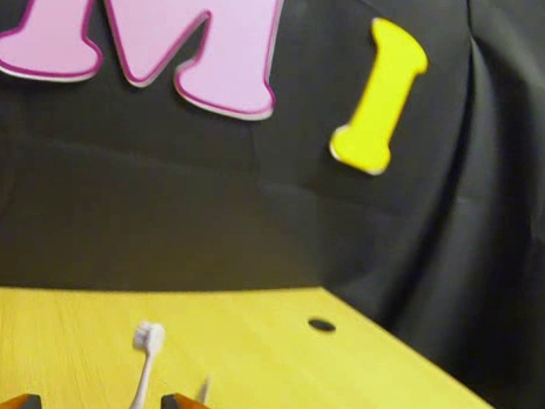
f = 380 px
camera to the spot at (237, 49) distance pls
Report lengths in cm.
About 45.1 cm.

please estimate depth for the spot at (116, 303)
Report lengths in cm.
About 47.7 cm.

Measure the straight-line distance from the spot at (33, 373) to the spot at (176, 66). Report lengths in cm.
About 42.0 cm.

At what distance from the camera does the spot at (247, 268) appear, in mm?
About 632 mm.

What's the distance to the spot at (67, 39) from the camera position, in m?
About 0.326 m.

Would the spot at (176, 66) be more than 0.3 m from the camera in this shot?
Yes.

